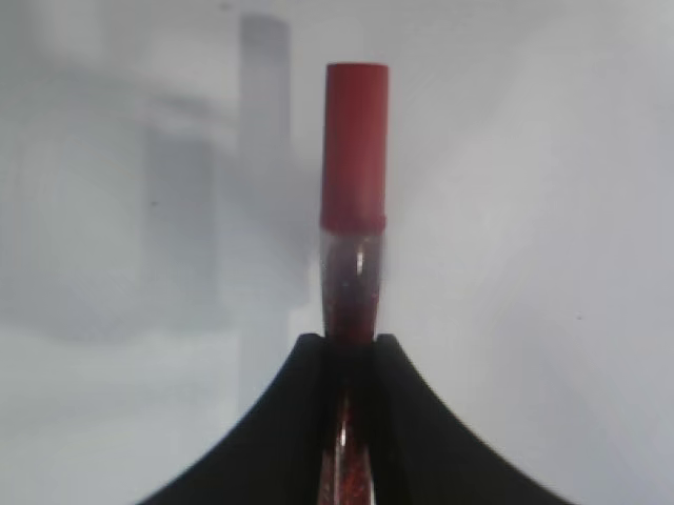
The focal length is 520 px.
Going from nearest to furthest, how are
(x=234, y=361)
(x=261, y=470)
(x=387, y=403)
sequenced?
(x=261, y=470), (x=387, y=403), (x=234, y=361)

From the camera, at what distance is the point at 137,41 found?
12.9 cm

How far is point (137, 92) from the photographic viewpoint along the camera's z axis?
13.2 cm

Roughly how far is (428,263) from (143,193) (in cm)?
8.3

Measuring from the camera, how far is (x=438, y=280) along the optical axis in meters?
0.158

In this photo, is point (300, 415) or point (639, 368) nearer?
point (300, 415)

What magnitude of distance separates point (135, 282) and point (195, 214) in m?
0.026

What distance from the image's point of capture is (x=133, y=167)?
137mm

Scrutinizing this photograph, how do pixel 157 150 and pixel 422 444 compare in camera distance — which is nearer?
pixel 422 444

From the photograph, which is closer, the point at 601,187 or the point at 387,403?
the point at 387,403

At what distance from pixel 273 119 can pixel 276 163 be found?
0.039 ft

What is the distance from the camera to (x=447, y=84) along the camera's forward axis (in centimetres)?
14.2

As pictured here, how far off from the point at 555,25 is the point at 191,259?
0.119 meters

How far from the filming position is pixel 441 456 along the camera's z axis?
72 millimetres

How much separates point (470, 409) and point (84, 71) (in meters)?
0.151

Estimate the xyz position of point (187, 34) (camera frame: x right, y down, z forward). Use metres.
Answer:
(-0.037, -0.050, 0.130)

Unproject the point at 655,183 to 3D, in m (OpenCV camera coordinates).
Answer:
(0.097, -0.016, 0.159)

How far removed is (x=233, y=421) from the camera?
0.530ft

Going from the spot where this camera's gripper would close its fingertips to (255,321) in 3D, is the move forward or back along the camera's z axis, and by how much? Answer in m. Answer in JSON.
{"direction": "forward", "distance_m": 0.033}

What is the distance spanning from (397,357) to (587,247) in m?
0.089

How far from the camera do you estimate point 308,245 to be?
14.9 cm

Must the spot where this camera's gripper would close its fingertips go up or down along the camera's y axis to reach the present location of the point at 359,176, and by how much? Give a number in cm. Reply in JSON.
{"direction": "up", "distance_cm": 4.3}

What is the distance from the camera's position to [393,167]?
147 mm

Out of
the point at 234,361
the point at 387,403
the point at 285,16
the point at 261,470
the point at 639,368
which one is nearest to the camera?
the point at 261,470

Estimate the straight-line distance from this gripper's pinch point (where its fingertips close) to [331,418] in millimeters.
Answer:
13

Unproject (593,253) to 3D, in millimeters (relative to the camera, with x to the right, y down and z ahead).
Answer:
(80, 6, 163)

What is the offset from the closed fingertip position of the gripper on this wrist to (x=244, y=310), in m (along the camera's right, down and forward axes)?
(-0.029, -0.009, 0.032)
